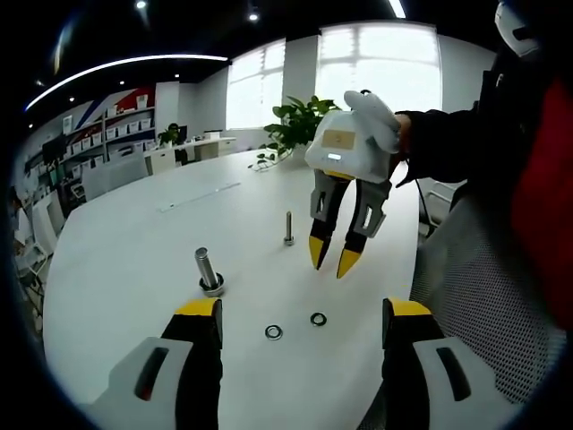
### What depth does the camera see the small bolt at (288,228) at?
325 millimetres

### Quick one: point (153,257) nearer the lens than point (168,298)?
no

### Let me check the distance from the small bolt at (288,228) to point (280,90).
3626 millimetres

